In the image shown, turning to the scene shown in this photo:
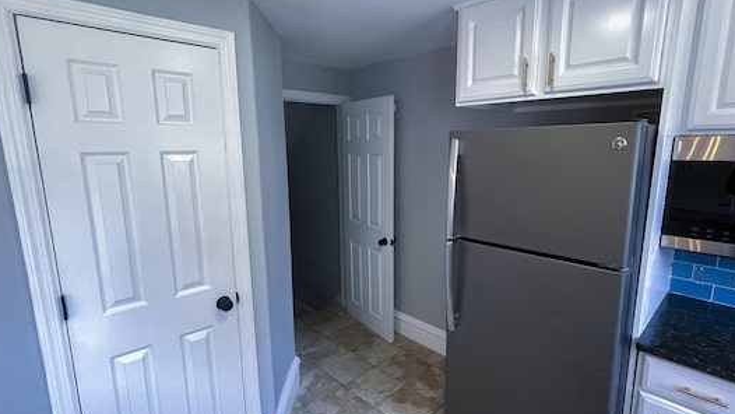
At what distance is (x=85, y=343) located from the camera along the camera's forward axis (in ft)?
4.60

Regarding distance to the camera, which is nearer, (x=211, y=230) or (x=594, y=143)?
(x=594, y=143)

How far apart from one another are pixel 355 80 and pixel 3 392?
2.83 m

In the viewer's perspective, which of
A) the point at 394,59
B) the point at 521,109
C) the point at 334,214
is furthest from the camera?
the point at 334,214

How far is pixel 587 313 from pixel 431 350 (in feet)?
5.91

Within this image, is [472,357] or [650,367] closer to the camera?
[650,367]

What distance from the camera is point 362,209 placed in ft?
10.2

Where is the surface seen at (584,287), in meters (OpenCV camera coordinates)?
(0.78, 0.29, 1.23)

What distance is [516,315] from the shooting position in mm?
1426

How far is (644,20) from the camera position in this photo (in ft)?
4.00

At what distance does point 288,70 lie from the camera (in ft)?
9.16

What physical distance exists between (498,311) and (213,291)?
1.27 meters

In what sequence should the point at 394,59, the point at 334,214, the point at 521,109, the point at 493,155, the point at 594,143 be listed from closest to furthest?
the point at 594,143 → the point at 493,155 → the point at 521,109 → the point at 394,59 → the point at 334,214

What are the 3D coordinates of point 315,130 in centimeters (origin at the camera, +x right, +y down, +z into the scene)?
(-53, -78, 375)

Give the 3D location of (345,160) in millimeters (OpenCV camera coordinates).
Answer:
(-185, -418, 3248)

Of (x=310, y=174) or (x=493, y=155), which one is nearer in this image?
(x=493, y=155)

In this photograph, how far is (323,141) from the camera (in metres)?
3.65

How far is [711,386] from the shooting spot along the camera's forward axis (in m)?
1.10

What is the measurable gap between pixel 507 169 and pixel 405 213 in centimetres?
156

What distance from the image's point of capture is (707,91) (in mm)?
1183

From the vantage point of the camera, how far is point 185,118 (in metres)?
1.52

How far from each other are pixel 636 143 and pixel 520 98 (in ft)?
1.86

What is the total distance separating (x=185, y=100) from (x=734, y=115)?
2.01 meters
